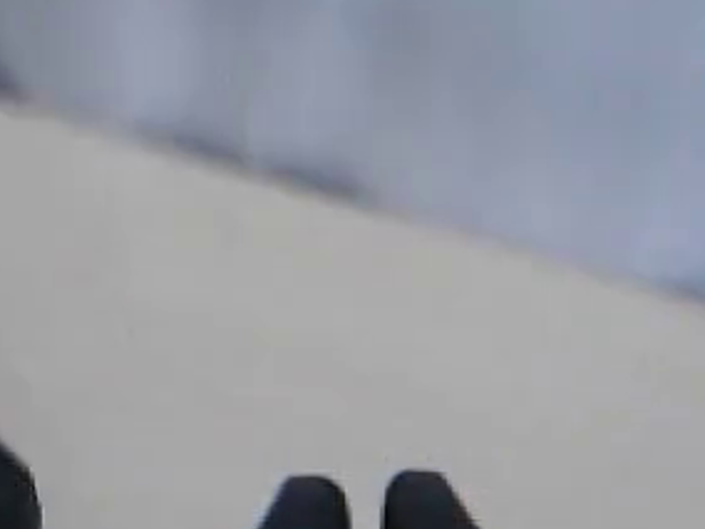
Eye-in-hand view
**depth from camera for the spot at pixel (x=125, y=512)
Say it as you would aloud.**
Fifty-one centimetres.

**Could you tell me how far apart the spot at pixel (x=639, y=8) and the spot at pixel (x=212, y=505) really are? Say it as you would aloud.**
Thirty-one centimetres.

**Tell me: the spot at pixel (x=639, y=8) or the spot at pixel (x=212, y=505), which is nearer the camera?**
The spot at pixel (x=212, y=505).

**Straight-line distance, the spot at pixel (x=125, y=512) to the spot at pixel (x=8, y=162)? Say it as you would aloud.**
Twenty-five centimetres.

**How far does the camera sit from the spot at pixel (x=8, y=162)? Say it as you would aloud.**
Sixty-seven centimetres.

